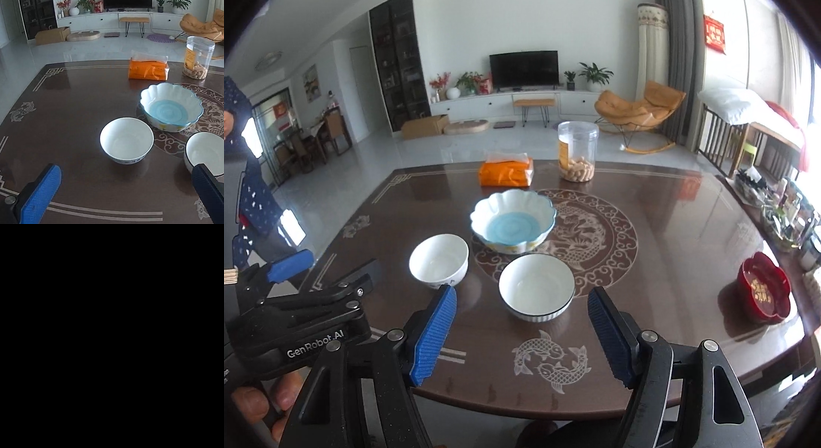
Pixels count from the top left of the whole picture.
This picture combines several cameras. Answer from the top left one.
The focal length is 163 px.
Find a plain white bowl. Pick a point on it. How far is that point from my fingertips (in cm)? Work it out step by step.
Where the fingertips would meet: pixel (124, 161), depth ≈ 13.1 cm
Plain white bowl: pixel (126, 140), depth ≈ 37.4 cm
Forward = object depth - fingertip depth = 37.4 - 13.1 = 24.3 cm
Right of the fingertips ≈ 0.3 cm
Down from the fingertips ≈ 1.4 cm
Distance = √(forward² + right² + down²) = √(24.3² + 0.3² + 1.4²) = 24.3 cm
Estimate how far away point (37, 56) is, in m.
2.228
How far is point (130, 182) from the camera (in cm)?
32.5
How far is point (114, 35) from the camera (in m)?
2.549
